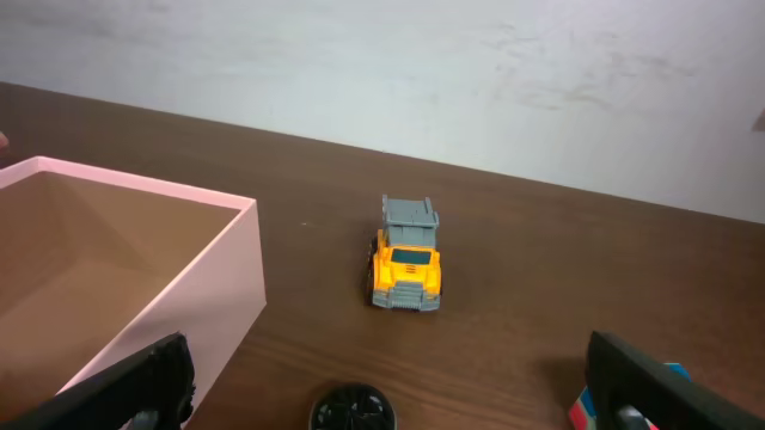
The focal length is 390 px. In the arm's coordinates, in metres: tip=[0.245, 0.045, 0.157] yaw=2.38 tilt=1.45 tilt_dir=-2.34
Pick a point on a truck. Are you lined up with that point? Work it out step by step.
Truck: pixel (404, 257)
Going straight down, the gripper lands: below the image
Gap right in the image ≈ 0.030 m
Gap up in the image ≈ 0.196 m
Image right, in the arm's axes = (cos(yaw), sin(yaw)) = (cos(2.38), sin(2.38)) = (-0.724, 0.690)
Image up, in the arm's axes = (-sin(yaw), cos(yaw)) = (-0.690, -0.724)
Move = gap right × image right + gap up × image up = 0.030 × (-0.724, 0.690) + 0.196 × (-0.690, -0.724) = (-0.157, -0.121) m
Goal = tip + move = (0.245, 0.045) + (-0.157, -0.121) = (0.088, -0.076) m
Distance to move = √((-0.157)² + (-0.121)²) = 0.198 m
Lined up (within 0.02 m)? 0.198 ≥ 0.02, so no
